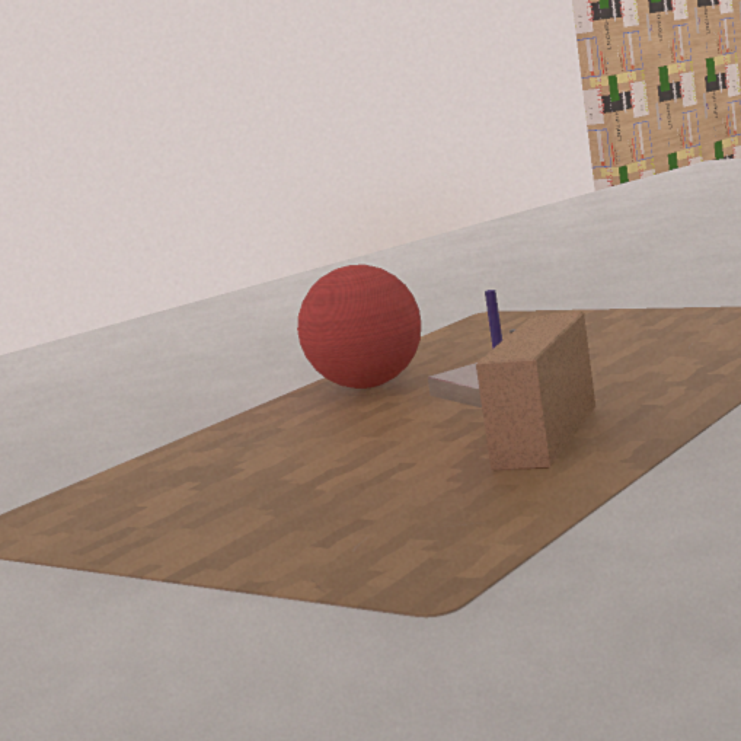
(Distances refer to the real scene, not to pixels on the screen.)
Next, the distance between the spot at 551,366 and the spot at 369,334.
roughly 17 cm
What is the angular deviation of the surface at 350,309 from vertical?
roughly 27 deg
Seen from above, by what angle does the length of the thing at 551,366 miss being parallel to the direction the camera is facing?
roughly 24 deg
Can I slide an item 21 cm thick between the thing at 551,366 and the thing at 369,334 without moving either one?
no
